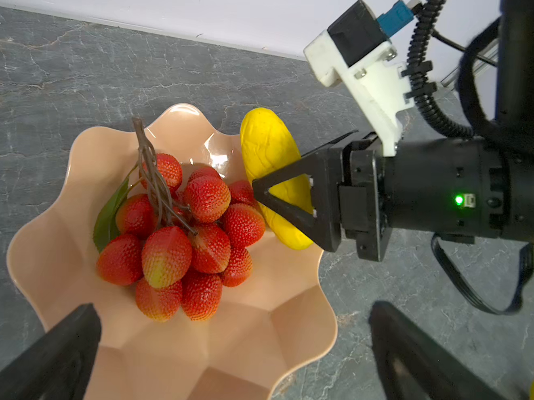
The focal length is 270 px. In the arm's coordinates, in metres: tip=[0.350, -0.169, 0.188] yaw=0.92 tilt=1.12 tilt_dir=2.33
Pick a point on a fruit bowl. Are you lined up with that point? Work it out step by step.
Fruit bowl: pixel (211, 365)
Where the gripper would land if lowered vertically: (165, 353)
Gap right in the image ≈ 0.036 m
Gap up in the image ≈ -0.006 m
Image right, in the arm's axes = (cos(yaw), sin(yaw)) = (cos(0.92), sin(0.92)) = (0.606, 0.796)
Image up, in the arm's axes = (-sin(yaw), cos(yaw)) = (-0.796, 0.606)
Move = gap right × image right + gap up × image up = 0.036 × (0.606, 0.796) + (-0.006) × (-0.796, 0.606) = (0.027, 0.025) m
Goal = tip + move = (0.350, -0.169) + (0.027, 0.025) = (0.377, -0.144) m
Distance to move = √(0.027² + 0.025²) = 0.037 m
Lined up (within 0.02 m)? 0.037 ≥ 0.02, so no
